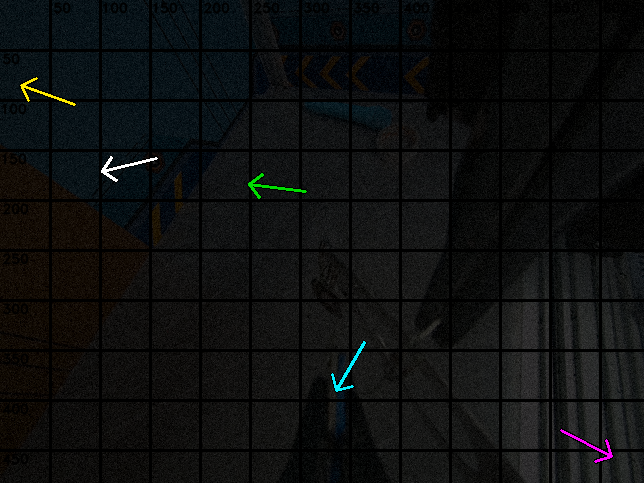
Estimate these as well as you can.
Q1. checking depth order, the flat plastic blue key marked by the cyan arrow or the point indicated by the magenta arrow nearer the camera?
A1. The flat plastic blue key marked by the cyan arrow

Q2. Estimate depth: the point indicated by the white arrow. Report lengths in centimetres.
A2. 49.1 centimeters

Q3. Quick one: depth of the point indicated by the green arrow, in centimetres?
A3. 63.7 centimeters

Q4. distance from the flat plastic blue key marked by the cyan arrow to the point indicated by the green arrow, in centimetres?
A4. 60.5 centimeters

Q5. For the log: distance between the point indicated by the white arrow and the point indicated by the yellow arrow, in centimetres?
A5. 14.0 centimeters

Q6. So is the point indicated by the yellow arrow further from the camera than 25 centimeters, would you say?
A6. Yes

